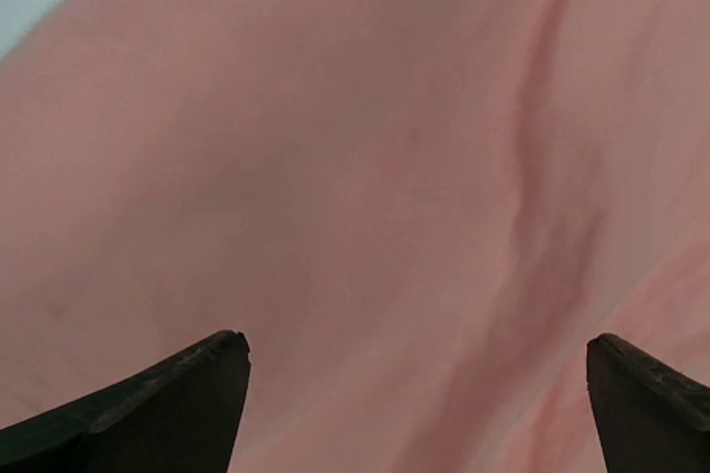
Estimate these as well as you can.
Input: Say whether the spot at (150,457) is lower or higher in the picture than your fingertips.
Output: lower
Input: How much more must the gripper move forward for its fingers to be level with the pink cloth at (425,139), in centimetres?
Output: 8.2 cm
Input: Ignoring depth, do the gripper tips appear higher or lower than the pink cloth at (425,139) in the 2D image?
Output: lower
